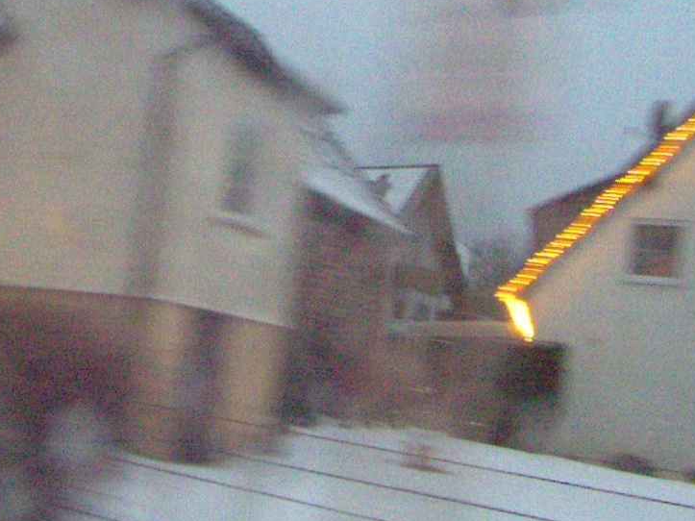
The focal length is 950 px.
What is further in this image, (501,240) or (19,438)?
(19,438)

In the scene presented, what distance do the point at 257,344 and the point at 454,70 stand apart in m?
9.69

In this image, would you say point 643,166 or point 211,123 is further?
point 643,166

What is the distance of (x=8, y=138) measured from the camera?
11.1 metres

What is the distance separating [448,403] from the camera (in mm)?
2628

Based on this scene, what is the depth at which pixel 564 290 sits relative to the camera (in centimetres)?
2337

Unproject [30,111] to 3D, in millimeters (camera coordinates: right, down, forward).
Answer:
(-3770, -1732, 10943)

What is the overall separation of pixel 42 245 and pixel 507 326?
20691 mm

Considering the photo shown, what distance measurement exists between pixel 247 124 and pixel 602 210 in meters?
13.4

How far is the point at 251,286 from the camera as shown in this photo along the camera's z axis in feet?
38.4

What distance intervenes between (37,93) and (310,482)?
17.7 ft

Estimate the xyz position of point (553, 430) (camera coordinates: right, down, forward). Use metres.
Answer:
(4.15, 3.44, 20.83)

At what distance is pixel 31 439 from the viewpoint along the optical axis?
3.41 meters

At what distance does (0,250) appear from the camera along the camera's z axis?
1086cm

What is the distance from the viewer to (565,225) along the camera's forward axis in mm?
23369

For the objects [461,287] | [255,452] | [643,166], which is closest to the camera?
[461,287]

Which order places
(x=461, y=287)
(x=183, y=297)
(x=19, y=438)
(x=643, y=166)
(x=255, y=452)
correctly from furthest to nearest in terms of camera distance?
(x=643, y=166), (x=255, y=452), (x=183, y=297), (x=19, y=438), (x=461, y=287)

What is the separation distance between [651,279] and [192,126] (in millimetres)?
15439

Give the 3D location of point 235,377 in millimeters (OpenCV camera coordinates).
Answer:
(-1400, 1383, 11591)

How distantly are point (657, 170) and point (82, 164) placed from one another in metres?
16.1

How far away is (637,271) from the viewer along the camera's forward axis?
23265mm

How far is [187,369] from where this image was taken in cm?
1058
